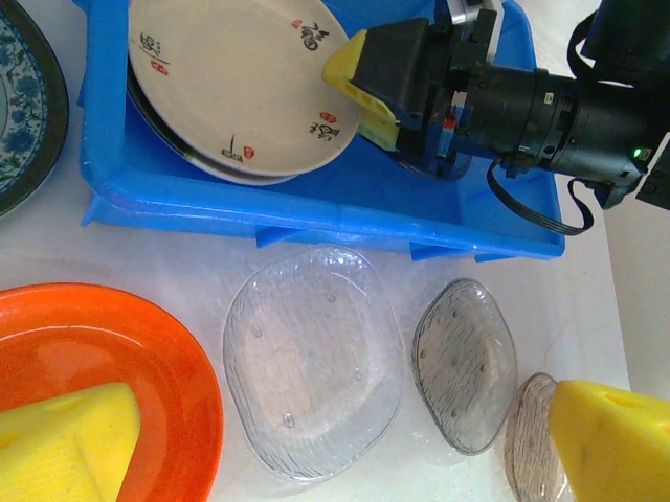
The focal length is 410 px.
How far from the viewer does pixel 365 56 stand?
242mm

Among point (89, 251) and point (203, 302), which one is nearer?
point (89, 251)

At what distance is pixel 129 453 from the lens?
9.3cm

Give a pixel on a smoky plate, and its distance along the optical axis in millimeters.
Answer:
(466,366), 388 millimeters

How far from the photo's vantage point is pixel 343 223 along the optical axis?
19.9 centimetres

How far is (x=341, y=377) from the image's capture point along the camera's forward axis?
30.0cm

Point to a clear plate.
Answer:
[314,361]

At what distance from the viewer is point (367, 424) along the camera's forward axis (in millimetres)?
307

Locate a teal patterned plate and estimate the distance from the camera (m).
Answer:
(21, 105), 0.199 m

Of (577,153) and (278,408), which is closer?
(577,153)

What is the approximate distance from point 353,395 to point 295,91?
222 mm

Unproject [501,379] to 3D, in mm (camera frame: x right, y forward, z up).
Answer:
(169, 416, -131)

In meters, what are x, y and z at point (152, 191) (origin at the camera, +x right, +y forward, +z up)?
(-0.064, 0.144, 0.021)

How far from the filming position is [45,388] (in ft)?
0.614

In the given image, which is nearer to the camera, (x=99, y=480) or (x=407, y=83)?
(x=99, y=480)

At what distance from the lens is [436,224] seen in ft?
0.795

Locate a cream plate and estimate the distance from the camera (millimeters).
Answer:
(236, 84), 265 millimeters

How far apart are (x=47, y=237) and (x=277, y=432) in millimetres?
173

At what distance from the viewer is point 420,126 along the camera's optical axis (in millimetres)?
248

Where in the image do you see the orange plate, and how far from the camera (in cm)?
(94,356), 20.1 cm

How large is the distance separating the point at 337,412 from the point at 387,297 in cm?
9.9

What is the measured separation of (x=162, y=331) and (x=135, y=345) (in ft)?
0.049
